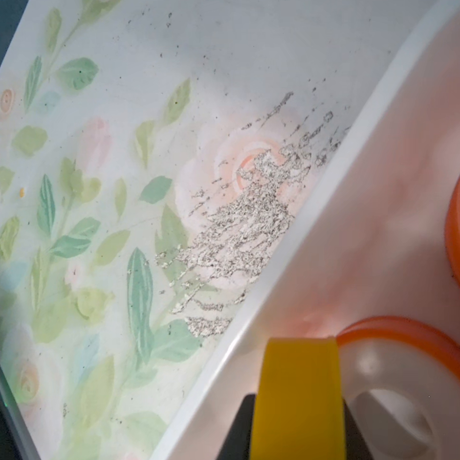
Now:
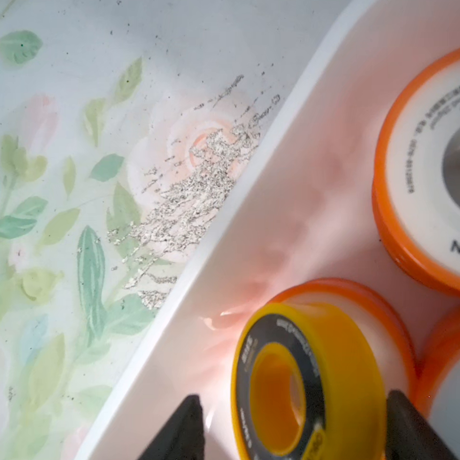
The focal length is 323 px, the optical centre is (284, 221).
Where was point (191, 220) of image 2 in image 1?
[237, 245]
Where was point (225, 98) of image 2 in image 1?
[274, 116]
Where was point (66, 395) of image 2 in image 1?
[114, 417]
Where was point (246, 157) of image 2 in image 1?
[297, 179]
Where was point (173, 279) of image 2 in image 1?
[220, 307]
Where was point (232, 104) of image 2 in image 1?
[281, 123]
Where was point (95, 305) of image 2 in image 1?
[143, 328]
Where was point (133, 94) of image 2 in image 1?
[181, 115]
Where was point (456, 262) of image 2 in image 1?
out of view
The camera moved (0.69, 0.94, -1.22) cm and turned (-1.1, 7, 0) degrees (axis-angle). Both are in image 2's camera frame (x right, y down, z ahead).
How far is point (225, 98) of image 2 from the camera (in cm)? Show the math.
Match in image 1: (274, 116)
Lens distortion: small, but non-square pixels can throw off triangulation
Depth ≈ 18.5 cm
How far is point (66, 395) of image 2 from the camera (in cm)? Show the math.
Match in image 1: (114, 417)
Lens distortion: small, but non-square pixels can throw off triangulation
Depth ≈ 20.2 cm
